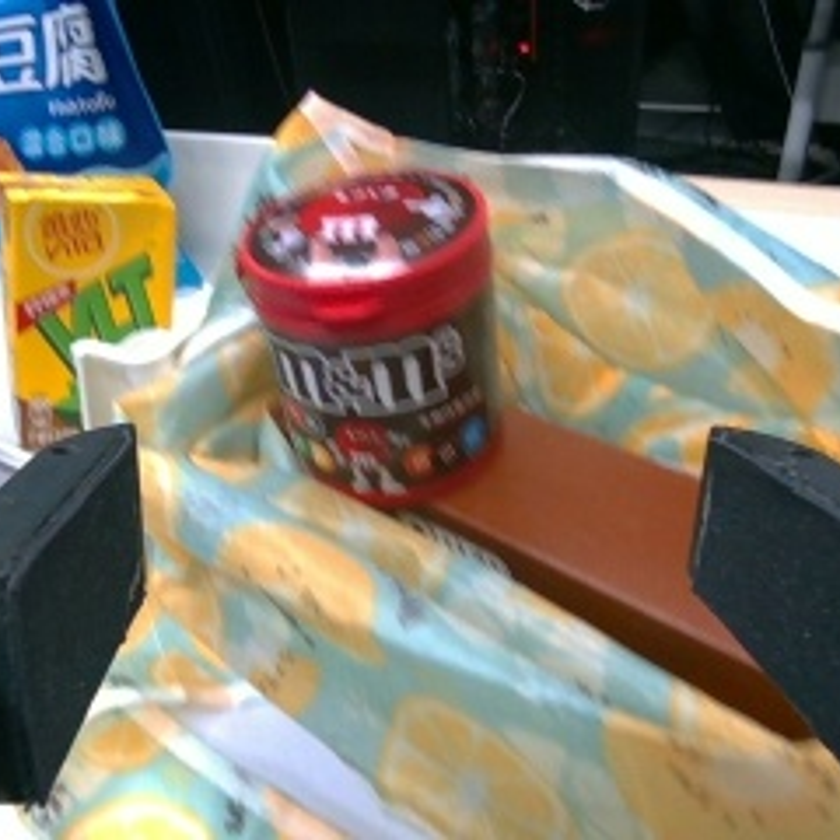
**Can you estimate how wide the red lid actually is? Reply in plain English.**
Something like 61 millimeters.

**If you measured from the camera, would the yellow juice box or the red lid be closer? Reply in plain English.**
The red lid is nearer the lens.

